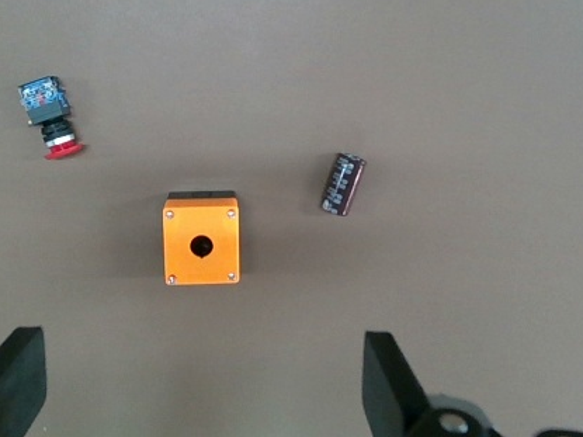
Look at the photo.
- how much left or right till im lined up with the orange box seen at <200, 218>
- 1.1 inches to the left
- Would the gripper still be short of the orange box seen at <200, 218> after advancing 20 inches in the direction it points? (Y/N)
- N
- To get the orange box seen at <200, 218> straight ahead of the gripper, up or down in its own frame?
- down
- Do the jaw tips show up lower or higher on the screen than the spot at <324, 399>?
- higher
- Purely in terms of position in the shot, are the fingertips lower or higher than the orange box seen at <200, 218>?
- lower
